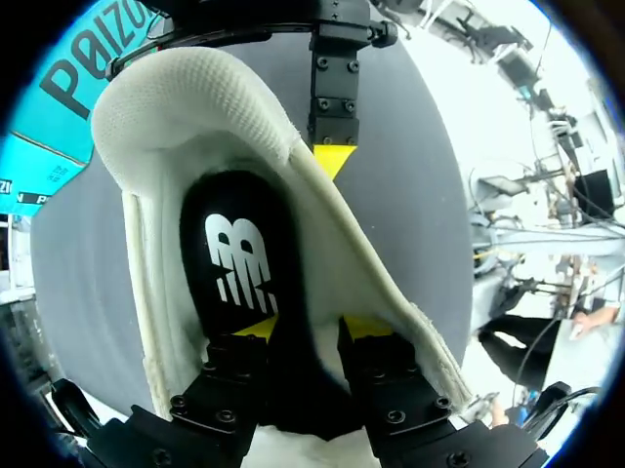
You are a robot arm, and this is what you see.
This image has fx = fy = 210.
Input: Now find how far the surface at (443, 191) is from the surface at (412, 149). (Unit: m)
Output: roughly 0.047 m
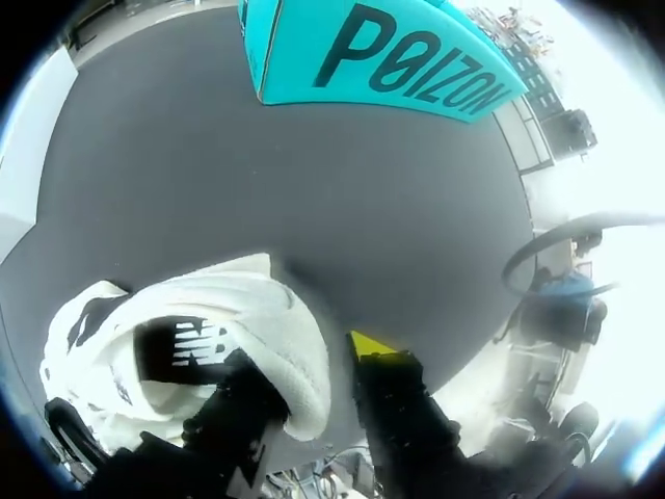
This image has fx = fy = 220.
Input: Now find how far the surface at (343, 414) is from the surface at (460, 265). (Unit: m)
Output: roughly 0.235 m
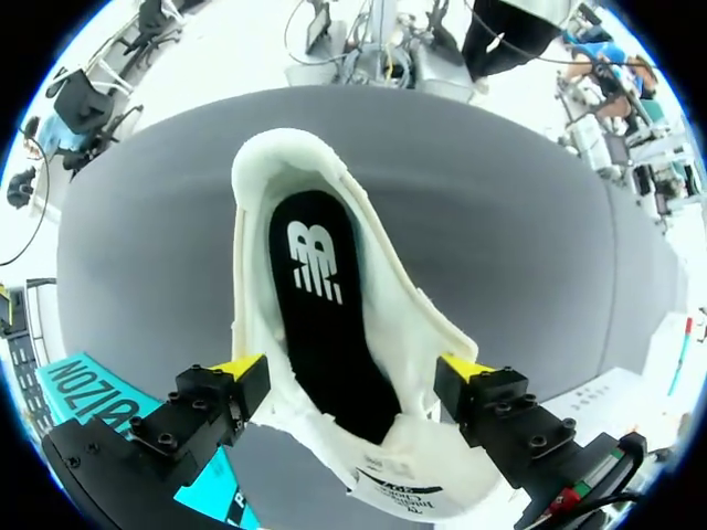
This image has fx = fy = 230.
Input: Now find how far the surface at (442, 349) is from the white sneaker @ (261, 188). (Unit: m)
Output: roughly 0.128 m
